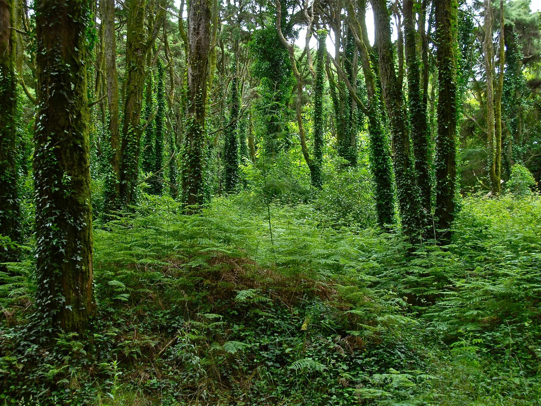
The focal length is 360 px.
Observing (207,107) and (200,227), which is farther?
(207,107)

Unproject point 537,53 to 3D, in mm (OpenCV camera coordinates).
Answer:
(18991, -10592, 25042)

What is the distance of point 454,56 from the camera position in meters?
9.74

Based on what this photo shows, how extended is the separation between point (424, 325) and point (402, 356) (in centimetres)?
127

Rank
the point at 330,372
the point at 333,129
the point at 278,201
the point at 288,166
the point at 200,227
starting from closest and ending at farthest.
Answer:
the point at 330,372 → the point at 200,227 → the point at 278,201 → the point at 288,166 → the point at 333,129

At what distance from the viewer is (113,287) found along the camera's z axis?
597 cm

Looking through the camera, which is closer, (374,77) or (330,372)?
(330,372)

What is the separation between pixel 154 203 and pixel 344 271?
635 centimetres

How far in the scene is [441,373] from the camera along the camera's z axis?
4.62 m

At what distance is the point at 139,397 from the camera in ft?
14.5

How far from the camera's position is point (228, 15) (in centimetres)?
2186

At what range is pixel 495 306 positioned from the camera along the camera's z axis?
18.2 ft

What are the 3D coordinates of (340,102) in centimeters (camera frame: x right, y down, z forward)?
(430, -616, 2190)

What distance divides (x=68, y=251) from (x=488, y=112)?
21.7 meters

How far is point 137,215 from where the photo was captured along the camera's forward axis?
924cm

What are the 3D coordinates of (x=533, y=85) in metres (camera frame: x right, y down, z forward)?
(20.85, -9.29, 27.97)

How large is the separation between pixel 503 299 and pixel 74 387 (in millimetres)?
6254

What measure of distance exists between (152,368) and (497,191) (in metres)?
20.2

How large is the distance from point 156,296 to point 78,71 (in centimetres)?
367

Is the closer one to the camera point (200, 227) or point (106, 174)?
point (200, 227)

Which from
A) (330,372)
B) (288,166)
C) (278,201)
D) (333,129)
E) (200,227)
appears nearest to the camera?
(330,372)

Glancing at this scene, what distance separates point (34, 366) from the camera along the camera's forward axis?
443cm

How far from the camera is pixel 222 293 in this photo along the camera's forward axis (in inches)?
249
